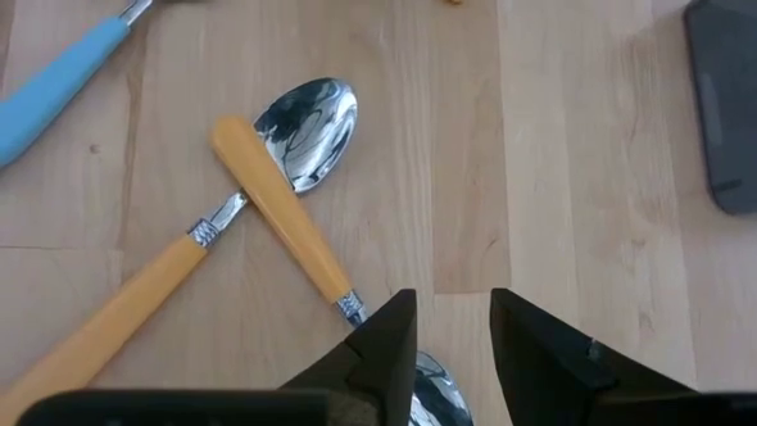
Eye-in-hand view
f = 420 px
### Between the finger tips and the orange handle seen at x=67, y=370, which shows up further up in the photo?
the finger tips

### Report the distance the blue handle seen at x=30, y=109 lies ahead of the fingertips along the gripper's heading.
71 mm

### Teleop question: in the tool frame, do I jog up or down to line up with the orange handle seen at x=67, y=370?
down

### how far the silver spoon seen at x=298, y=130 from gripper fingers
119 mm

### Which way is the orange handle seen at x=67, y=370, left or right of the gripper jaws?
left

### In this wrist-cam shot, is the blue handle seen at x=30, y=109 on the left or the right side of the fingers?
left

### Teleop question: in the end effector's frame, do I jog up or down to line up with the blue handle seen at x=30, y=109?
up

